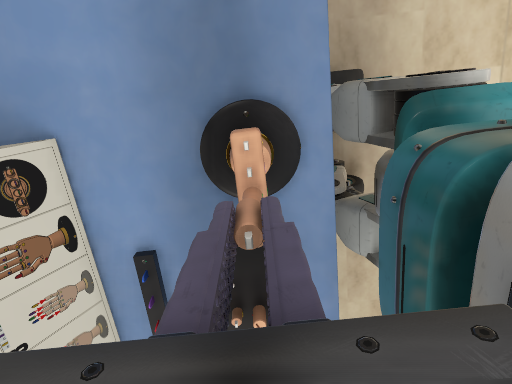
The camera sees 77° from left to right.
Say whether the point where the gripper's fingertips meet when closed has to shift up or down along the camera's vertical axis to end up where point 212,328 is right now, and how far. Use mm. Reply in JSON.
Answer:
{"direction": "down", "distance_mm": 26}

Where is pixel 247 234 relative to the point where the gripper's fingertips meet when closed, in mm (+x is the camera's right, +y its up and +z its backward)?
(0, -7, 37)

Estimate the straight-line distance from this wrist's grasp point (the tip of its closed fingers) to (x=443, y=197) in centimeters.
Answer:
15.4

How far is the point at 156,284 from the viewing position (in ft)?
1.595

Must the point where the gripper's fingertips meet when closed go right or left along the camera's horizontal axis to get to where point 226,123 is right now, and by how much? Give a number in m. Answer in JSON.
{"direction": "left", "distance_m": 0.034}

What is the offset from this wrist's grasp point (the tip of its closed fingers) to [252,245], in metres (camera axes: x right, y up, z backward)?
(0.003, -0.013, 0.039)

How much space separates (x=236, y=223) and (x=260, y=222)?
0.045 ft

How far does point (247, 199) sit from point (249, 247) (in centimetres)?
4.8

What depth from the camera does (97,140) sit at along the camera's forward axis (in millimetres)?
435

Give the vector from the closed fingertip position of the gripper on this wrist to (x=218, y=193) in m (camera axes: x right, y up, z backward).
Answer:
(-0.050, 0.014, -0.253)

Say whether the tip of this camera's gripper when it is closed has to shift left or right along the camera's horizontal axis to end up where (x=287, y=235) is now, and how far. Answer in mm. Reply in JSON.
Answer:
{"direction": "right", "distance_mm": 19}

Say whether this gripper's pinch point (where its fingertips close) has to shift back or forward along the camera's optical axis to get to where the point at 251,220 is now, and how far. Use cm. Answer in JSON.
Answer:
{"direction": "back", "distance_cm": 3.1}

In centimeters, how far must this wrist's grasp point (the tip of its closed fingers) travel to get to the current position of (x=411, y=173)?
17.2

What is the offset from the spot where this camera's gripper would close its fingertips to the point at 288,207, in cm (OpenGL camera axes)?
(5.2, -0.7, -26.2)

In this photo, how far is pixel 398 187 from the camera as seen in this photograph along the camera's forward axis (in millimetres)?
314

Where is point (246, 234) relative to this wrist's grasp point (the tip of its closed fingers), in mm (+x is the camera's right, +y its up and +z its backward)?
(-1, -7, 37)

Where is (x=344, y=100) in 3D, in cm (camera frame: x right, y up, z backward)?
(18.0, 18.6, -65.0)

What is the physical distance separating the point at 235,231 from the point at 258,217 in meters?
0.019

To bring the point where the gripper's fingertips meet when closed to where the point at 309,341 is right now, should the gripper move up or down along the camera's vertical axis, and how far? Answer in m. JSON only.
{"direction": "down", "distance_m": 0.017}

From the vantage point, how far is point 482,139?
0.258 metres
